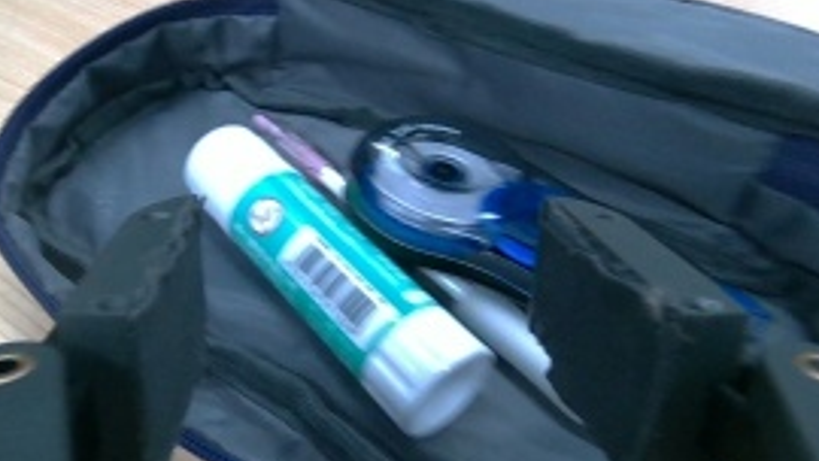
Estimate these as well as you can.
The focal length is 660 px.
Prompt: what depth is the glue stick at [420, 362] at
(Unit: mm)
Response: 134mm

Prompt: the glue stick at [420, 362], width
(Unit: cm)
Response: 2cm

